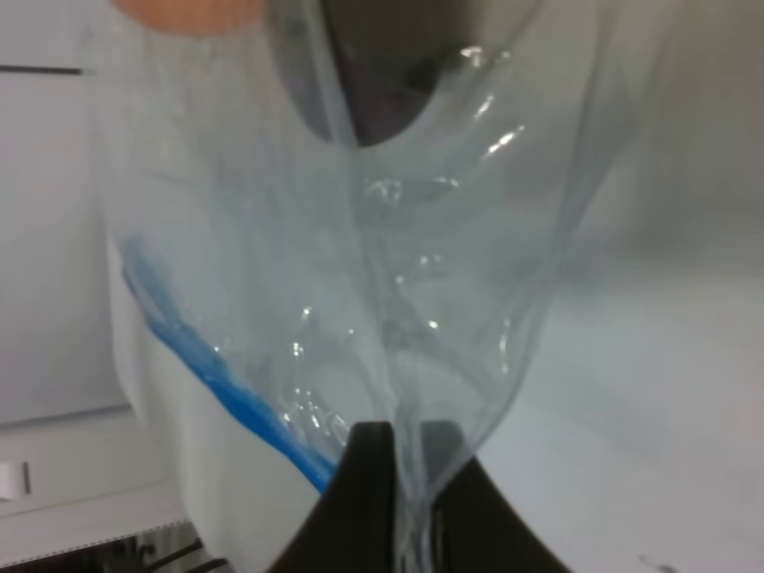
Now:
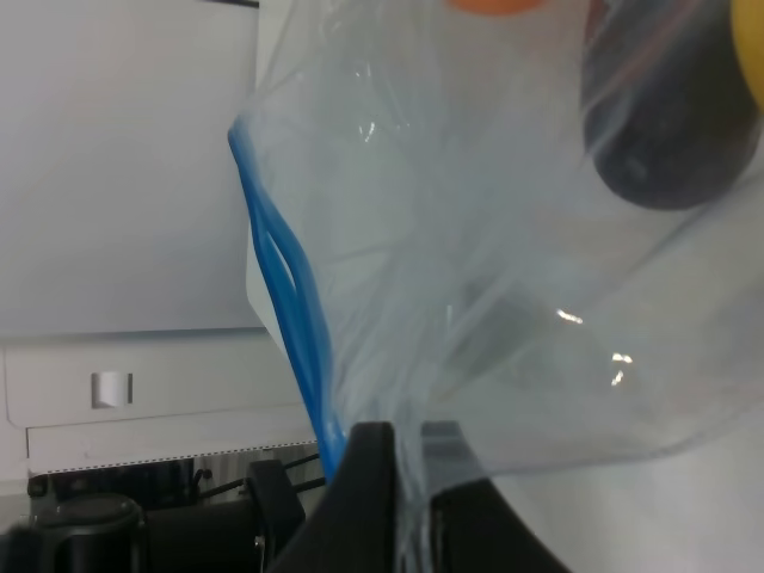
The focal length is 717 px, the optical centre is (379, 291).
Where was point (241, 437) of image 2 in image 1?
[155, 514]
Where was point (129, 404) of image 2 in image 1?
[27, 494]
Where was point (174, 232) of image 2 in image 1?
[29, 314]
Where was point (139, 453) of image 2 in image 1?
[44, 545]
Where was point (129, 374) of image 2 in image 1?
[24, 463]
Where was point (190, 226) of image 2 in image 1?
[46, 306]
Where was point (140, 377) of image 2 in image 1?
[36, 465]
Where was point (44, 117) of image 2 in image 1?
out of view
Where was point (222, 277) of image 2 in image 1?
[90, 355]
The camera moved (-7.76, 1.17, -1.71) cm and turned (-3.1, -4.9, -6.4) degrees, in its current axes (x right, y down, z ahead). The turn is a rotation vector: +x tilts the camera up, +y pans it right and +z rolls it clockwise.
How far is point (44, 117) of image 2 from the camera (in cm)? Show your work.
Same point in image 1: out of view, so can't triangulate
Estimated depth: about 78.2 cm
